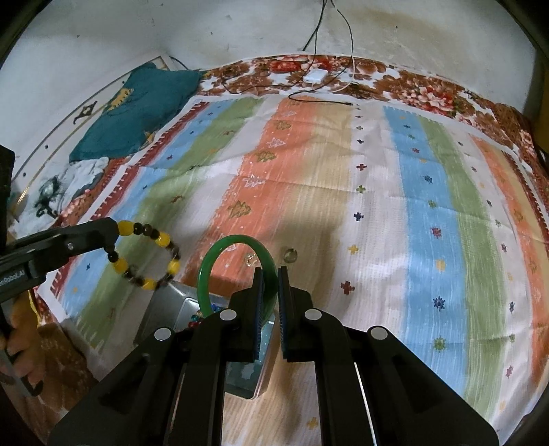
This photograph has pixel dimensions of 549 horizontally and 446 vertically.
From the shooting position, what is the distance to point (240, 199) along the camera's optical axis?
360 mm

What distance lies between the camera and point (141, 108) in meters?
0.57

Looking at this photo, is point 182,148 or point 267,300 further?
point 182,148

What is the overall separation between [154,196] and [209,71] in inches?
33.29

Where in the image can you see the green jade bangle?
(237, 268)

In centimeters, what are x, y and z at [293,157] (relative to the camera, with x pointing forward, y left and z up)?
(40.6, -3.9, 13.5)

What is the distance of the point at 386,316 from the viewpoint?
213 millimetres

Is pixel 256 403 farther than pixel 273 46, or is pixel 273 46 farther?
pixel 273 46

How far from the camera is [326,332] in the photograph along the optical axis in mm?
69

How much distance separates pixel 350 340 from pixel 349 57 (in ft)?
3.31

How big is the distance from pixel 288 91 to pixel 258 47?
419mm

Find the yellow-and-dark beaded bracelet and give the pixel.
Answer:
(144, 254)

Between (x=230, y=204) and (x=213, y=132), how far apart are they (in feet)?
0.95

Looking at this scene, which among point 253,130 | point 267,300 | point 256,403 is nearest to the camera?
point 267,300

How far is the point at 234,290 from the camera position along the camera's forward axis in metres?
0.27

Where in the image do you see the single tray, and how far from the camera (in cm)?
(247, 374), 19.7 cm

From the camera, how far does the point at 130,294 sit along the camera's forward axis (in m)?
0.26

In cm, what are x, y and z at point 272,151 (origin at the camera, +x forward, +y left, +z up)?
(42.4, 0.2, 15.5)

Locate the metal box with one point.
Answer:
(265, 347)

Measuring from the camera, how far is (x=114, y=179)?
47.2 cm

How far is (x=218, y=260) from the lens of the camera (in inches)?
11.48
